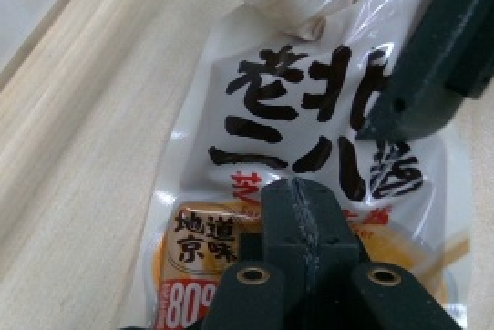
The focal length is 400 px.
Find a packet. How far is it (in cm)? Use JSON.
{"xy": [281, 97], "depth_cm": 9.1}
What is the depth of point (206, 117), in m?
0.099
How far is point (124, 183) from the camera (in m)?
0.115
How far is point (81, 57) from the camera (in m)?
0.129
